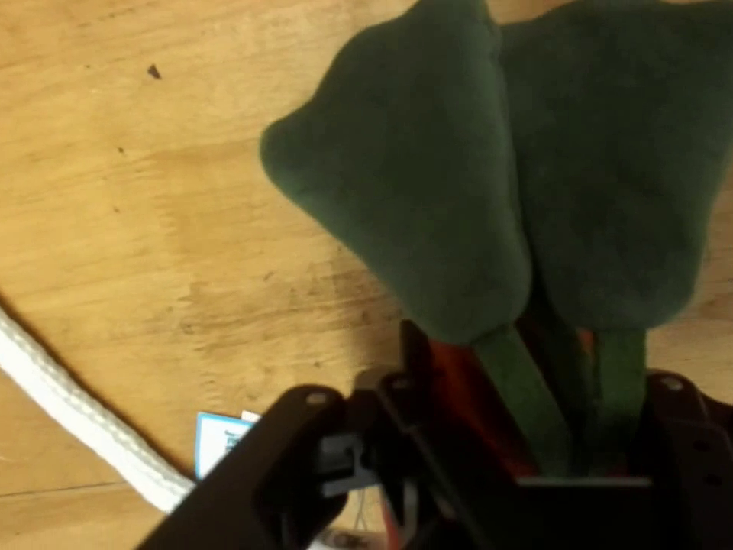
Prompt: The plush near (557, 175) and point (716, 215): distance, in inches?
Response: 3.2

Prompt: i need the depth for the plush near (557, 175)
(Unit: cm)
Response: 11.3

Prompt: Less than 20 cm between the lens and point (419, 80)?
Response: yes

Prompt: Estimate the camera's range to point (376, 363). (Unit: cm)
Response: 19.5

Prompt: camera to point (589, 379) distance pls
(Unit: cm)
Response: 11.6

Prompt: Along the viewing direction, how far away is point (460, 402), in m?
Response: 0.121

